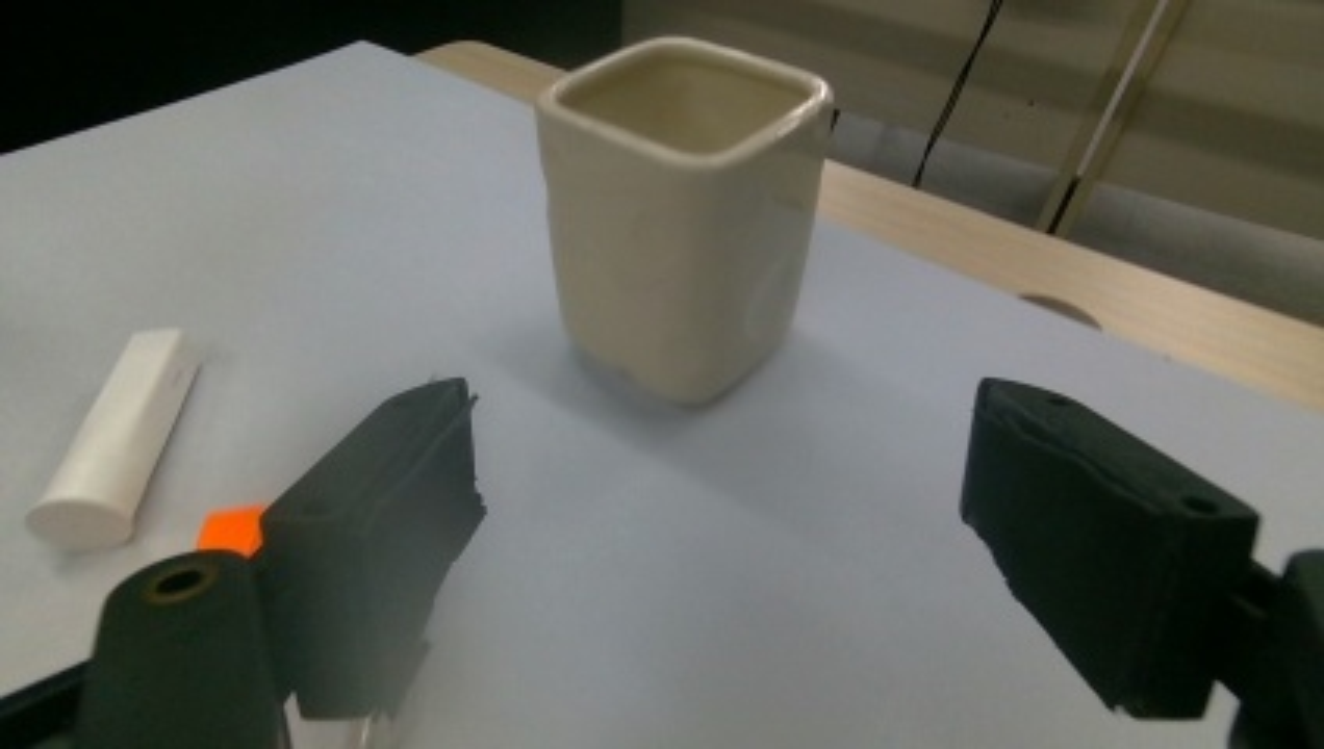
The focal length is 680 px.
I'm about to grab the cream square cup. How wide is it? ~9.6 cm
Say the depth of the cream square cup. ~26.8 cm
